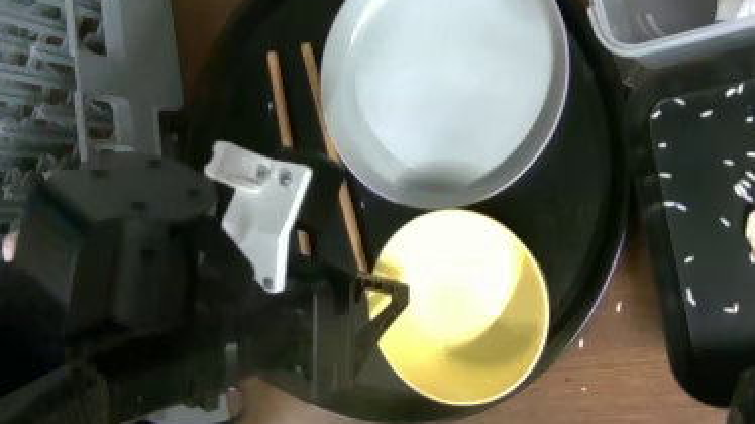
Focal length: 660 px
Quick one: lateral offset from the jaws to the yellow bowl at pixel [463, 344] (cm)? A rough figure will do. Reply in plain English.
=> Measured left/right from the fingertips, the yellow bowl at pixel [463, 344] sits 3cm right.
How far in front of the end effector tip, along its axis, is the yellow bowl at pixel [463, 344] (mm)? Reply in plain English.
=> The fingertips would draw even with the yellow bowl at pixel [463, 344] after a forward move of 283mm.
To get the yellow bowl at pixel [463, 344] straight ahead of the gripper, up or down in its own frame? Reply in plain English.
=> In the gripper's own frame, the vertical direction toward the yellow bowl at pixel [463, 344] is down.
